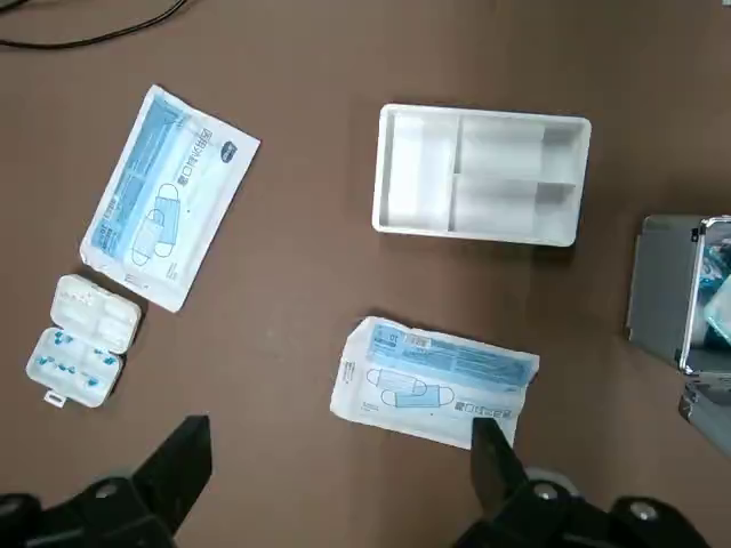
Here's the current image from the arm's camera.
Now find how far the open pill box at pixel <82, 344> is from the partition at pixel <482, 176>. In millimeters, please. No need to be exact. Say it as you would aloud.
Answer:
five hundred sixty-three millimetres
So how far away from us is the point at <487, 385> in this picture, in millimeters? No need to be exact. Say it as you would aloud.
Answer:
five hundred sixty millimetres
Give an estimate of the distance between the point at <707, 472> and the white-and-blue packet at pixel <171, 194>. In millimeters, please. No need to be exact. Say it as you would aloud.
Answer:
seven hundred seventy-seven millimetres
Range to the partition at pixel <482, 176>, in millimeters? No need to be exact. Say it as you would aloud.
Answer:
five hundred thirty-three millimetres
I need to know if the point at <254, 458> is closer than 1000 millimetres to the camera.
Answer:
yes
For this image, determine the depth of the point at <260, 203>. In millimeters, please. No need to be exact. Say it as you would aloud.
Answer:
five hundred fifty-five millimetres
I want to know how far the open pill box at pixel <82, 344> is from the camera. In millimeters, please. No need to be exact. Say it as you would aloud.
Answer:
five hundred eighty-seven millimetres
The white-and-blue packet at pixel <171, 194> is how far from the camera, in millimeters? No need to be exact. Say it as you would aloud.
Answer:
five hundred fifty-three millimetres
